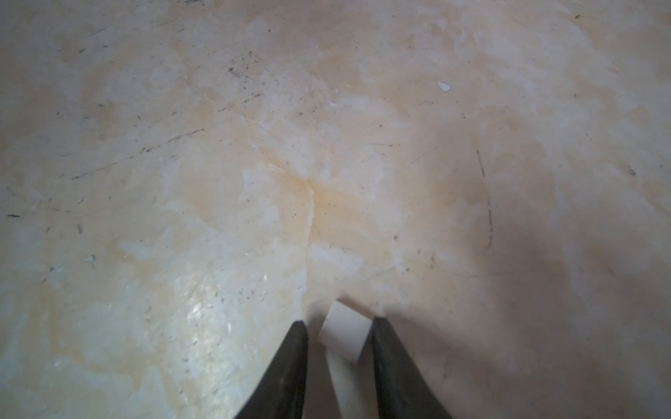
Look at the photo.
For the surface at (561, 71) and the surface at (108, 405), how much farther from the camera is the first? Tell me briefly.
Just about 42 millimetres.
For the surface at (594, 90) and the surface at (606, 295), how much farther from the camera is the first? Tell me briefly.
Just about 31 millimetres.
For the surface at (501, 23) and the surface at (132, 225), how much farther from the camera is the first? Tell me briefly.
Just about 33 millimetres.
